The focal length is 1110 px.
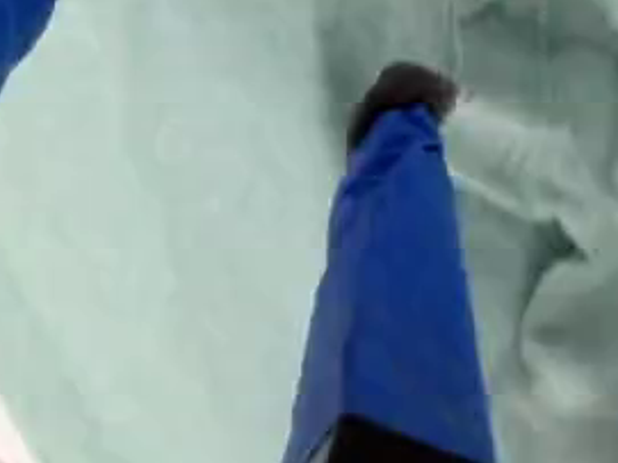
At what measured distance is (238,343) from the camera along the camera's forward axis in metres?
0.300

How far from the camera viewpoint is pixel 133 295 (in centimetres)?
31.5

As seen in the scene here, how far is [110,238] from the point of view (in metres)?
0.311

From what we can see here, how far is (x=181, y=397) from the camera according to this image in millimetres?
320

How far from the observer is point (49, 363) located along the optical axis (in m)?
0.349

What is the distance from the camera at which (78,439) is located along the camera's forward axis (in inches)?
13.80
